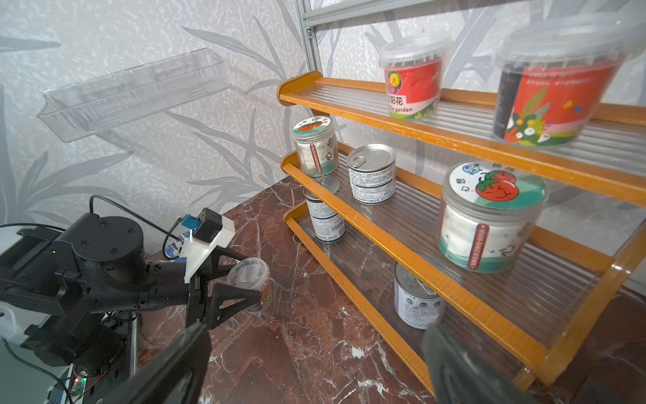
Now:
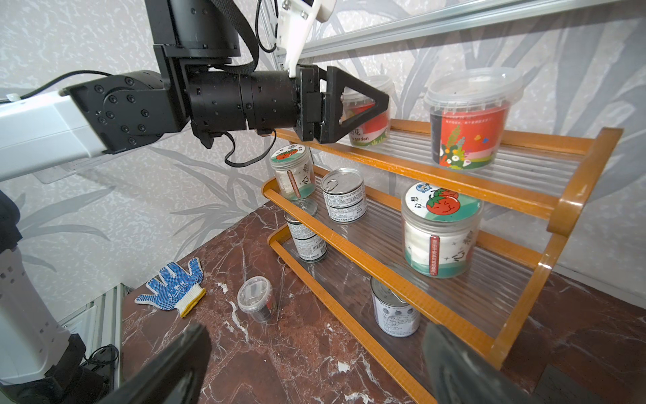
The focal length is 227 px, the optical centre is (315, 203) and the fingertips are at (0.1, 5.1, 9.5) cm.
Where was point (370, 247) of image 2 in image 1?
[398, 232]
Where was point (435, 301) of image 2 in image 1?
[473, 297]
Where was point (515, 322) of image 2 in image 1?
[576, 332]
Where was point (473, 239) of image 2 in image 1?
[527, 233]
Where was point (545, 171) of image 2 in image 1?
out of view
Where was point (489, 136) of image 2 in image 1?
[584, 103]
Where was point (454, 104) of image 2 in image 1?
[545, 57]
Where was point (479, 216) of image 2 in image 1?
[541, 206]
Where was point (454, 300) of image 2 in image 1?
[495, 298]
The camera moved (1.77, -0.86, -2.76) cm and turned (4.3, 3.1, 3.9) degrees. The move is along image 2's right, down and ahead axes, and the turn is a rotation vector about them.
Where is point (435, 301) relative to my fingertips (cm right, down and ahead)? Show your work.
Same point in image 1: (473, 297)
Lens distortion: small
Corrected for the turn = (473, 297) rotated by (-4.3, -3.1, -3.9) degrees = (467, 303)
Shift in x = 467 − 435 = 32 px
Pixels from centre = 467 − 315 = 152 px
Depth = (focal length × move right − pixels from centre × move ahead) ÷ shift = (227 × 1.77 − 152 × (-2.76)) ÷ 32 = (401.79 − (-419.52)) ÷ 32 = 821.31 ÷ 32 = 25.7 cm
Right of the camera ≈ 13.6 cm
Down from the camera ≈ 10.3 cm
From the fingertips = (right, down, depth) − fingertips = (13.6, 10.3, 25.7) − (0.1, 5.1, 9.5) = (13.5, 5.2, 16.2) cm
If I closed now, would that point be between the fingertips? no
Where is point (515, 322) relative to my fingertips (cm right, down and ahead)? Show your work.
Same point in image 1: (576, 332)
Lens distortion: small
Corrected for the turn = (576, 332) rotated by (-4.3, -3.1, -3.9) degrees = (568, 329)
Shift in x = 568 − 515 = 53 px
Pixels from centre = 568 − 315 = 253 px
Depth = (focal length × move right − pixels from centre × move ahead) ÷ shift = (227 × 1.77 − 253 × (-2.76)) ÷ 53 = (401.79 − (-698.28)) ÷ 53 = 1100.07 ÷ 53 = 20.8 cm
Right of the camera ≈ 18.4 cm
Down from the camera ≈ 10.2 cm
From the fingertips = (right, down, depth) − fingertips = (18.4, 10.2, 20.8) − (0.1, 5.1, 9.5) = (18.3, 5.1, 11.3) cm
If I closed now, would that point be between the fingertips? no
